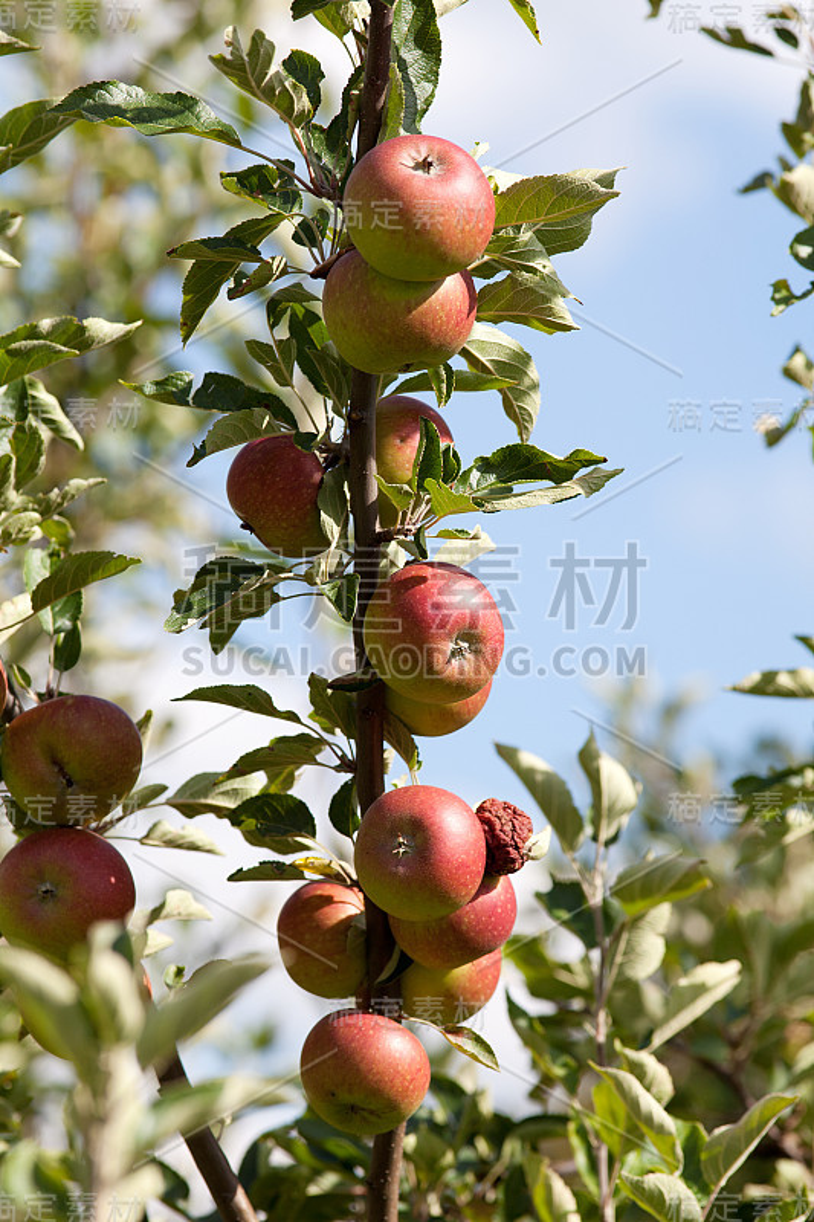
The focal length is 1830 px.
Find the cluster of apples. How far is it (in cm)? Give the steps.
Location: (426, 923)
Edge pixels: (329, 1121), (460, 801)
Span in the image = sqrt((460 - 329)**2 + (1121 - 801)**2) = 346 px
Actual span ~ 17.2 cm
Depth = focal length * actual span / span in the image = 1830 * 17.2 / 346 = 91.0 cm
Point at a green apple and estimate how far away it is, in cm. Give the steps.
Location: (396, 316)
Edge pixels: (323, 307), (472, 326)
Span in the image = sqrt((472 - 323)**2 + (326 - 307)**2) = 150 px
Actual span ~ 7.3 cm
Depth = focal length * actual span / span in the image = 1830 * 7.3 / 150 = 89.1 cm
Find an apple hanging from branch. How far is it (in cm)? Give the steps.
Location: (419, 208)
Edge pixels: (347, 184), (490, 232)
Span in the image = sqrt((490 - 347)**2 + (232 - 184)**2) = 151 px
Actual span ~ 7.2 cm
Depth = focal length * actual span / span in the image = 1830 * 7.2 / 151 = 87.3 cm
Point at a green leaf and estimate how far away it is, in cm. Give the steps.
Location: (145, 112)
Edge pixels: (63, 98), (234, 129)
Span in the image = sqrt((234 - 63)**2 + (129 - 98)**2) = 174 px
Actual span ~ 8.7 cm
Depth = focal length * actual span / span in the image = 1830 * 8.7 / 174 = 91.5 cm
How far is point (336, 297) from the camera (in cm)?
89.7
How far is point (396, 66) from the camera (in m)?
0.913
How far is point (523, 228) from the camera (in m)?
0.956
